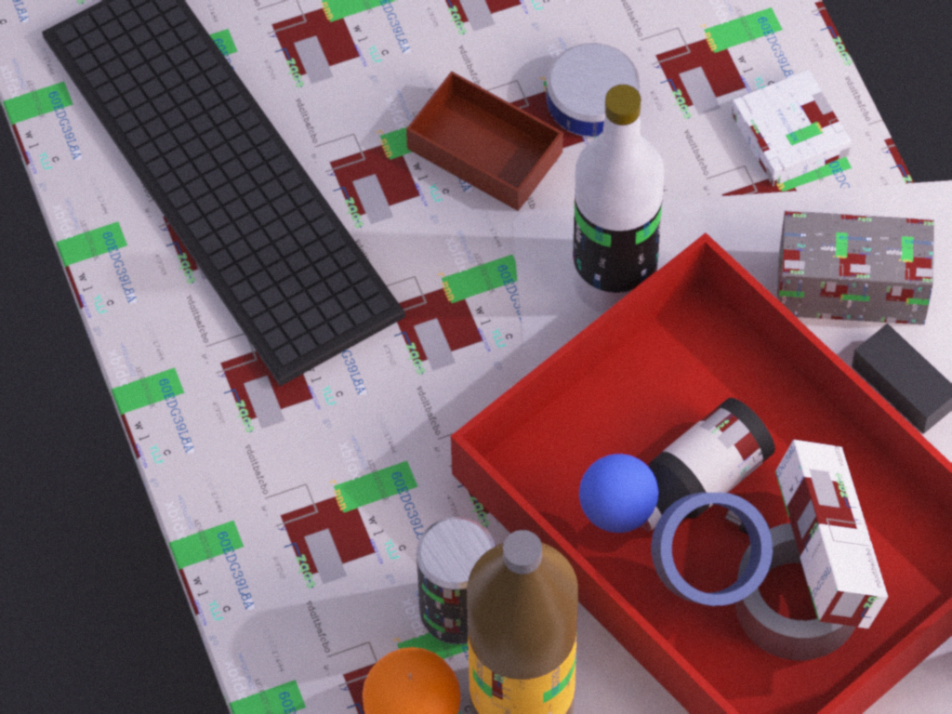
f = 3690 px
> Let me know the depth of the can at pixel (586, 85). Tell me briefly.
Roughly 3.37 m.
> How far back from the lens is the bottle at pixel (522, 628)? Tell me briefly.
Somewhere near 2.89 m.
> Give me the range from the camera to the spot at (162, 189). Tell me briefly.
3.34 m or so.
